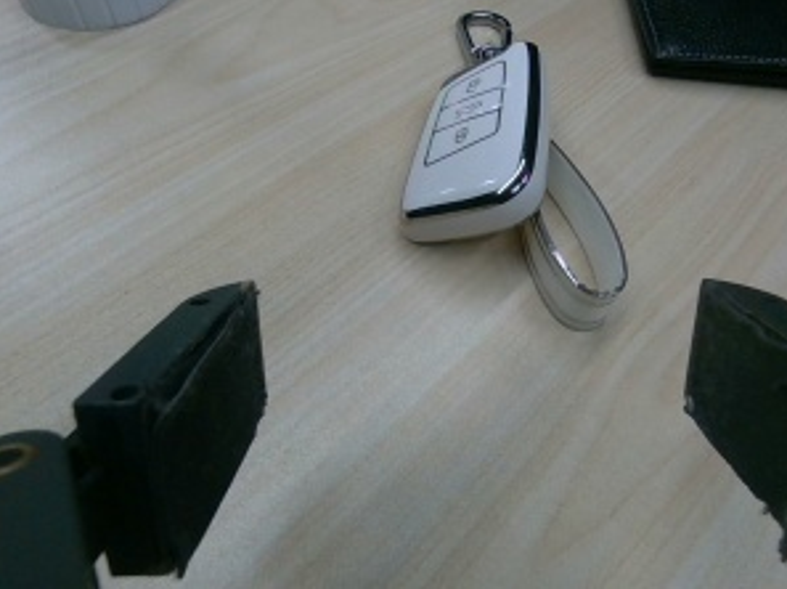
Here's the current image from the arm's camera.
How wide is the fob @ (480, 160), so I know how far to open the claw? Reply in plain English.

A gripper closing on the fob @ (480, 160) needs an opening of about 3.8 cm.

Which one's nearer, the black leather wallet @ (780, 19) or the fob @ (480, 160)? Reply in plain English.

In the depth comparison of the black leather wallet @ (780, 19) and the fob @ (480, 160), the closer one is the fob.

